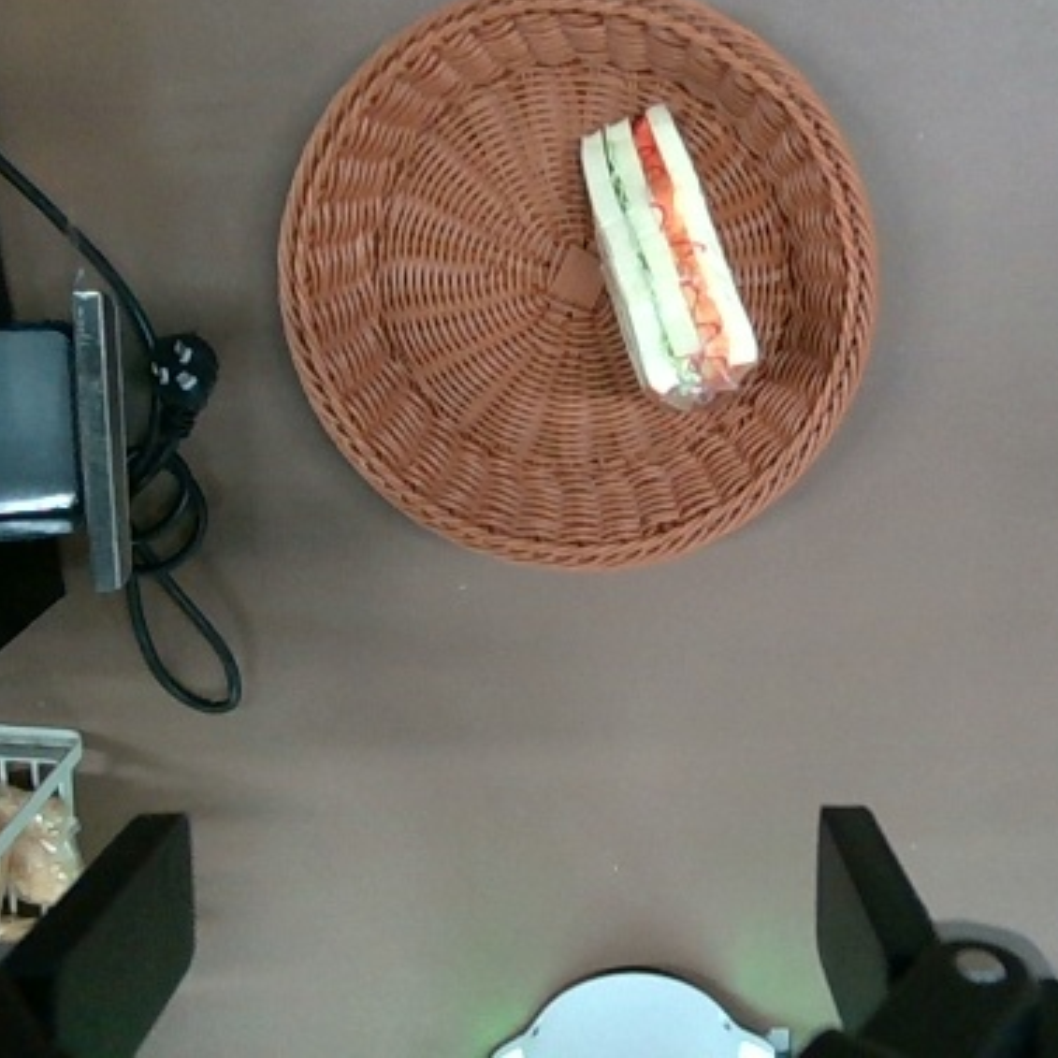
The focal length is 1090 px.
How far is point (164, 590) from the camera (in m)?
0.623
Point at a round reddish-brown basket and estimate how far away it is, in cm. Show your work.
Pixel: (447, 315)
Edge pixels: (282, 273), (874, 273)
Span in pixels = 874 - 282 = 592 px
Real span: about 28.8 cm
Depth = focal length * real span / span in pixels = 1090 * 28.8 / 592 = 53.0 cm
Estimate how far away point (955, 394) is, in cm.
60.4
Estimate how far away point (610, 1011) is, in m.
0.691
